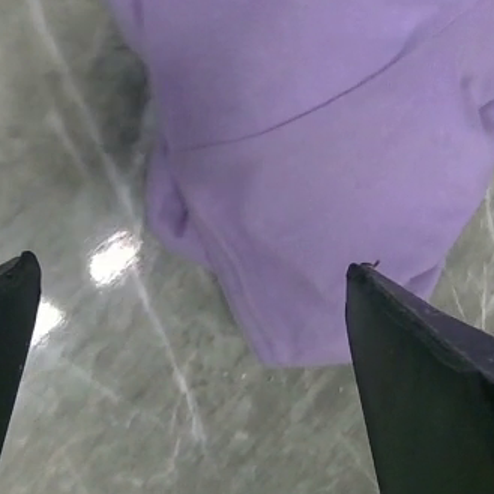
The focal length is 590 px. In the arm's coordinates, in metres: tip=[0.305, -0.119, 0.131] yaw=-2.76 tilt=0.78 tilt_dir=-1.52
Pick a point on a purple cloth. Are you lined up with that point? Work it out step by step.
Purple cloth: pixel (347, 14)
Where the gripper would land if lowered straight down: (118, 201)
Error right in the image ≈ 0.088 m
Error up in the image ≈ 0.081 m
Image right, in the arm's axes = (cos(yaw), sin(yaw)) = (cos(-2.76), sin(-2.76)) = (-0.928, -0.372)
Image up, in the arm's axes = (-sin(yaw), cos(yaw)) = (0.372, -0.928)
Move = error right × image right + error up × image up = 0.088 × (-0.928, -0.372) + 0.081 × (0.372, -0.928) = (-0.052, -0.108) m
Goal = tip + move = (0.305, -0.119) + (-0.052, -0.108) = (0.253, -0.227) m
Length of the move = √((-0.052)² + (-0.108)²) = 0.120 m
Lined up (within 0.02 m)? 0.120 ≥ 0.02, so no
